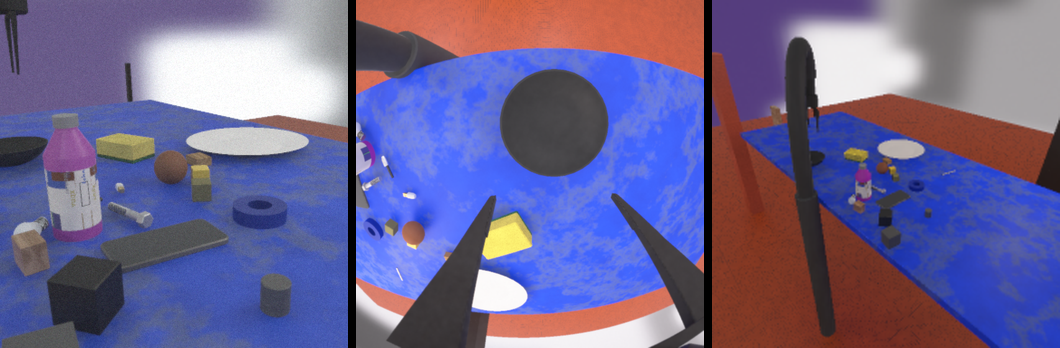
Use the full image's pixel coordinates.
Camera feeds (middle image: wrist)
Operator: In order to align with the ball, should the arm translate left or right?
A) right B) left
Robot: B)
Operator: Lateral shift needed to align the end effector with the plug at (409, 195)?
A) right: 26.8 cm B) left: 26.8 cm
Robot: B)
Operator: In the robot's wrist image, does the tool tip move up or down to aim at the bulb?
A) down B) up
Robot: B)
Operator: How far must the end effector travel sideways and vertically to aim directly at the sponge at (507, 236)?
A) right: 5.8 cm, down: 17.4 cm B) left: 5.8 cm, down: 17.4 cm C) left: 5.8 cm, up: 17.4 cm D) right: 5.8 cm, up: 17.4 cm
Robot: B)
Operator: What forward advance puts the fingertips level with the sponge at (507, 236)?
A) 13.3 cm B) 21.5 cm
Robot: A)
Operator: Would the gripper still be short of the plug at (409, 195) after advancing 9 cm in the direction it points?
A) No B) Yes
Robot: B)
